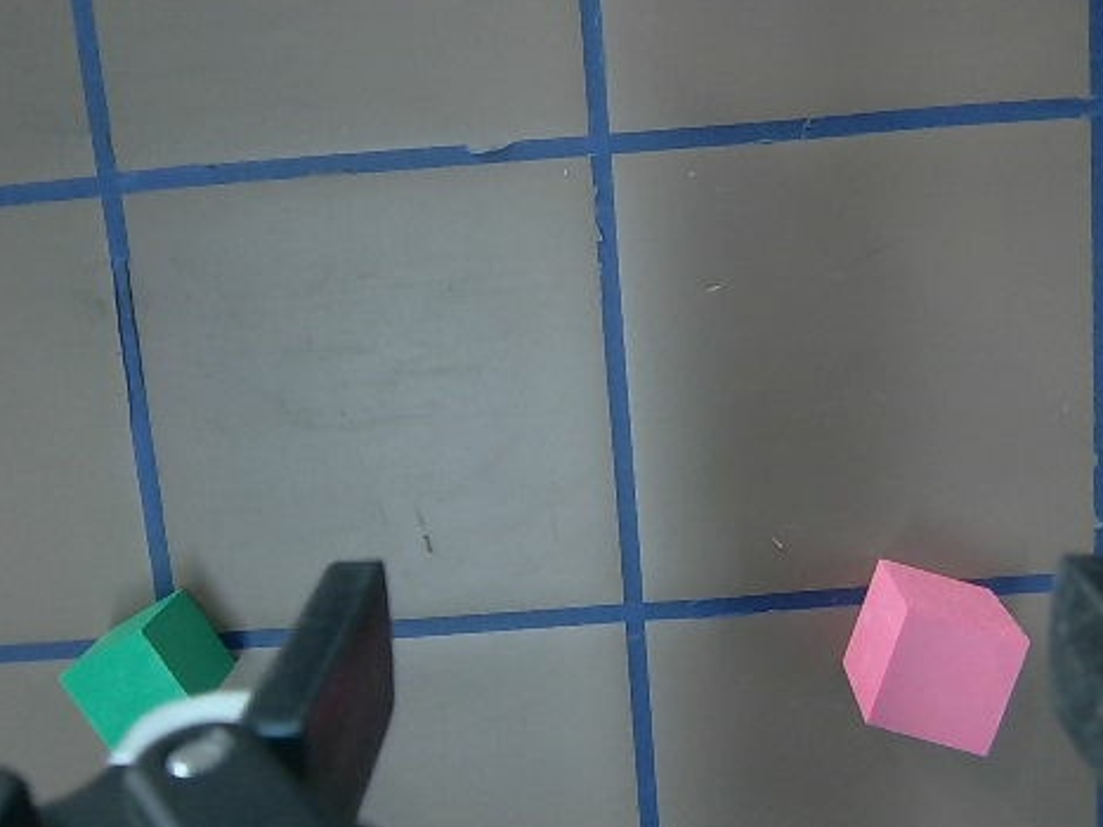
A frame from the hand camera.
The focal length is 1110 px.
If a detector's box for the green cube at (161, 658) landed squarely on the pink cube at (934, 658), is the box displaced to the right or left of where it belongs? right
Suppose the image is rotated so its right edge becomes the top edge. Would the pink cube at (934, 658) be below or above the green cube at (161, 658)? above
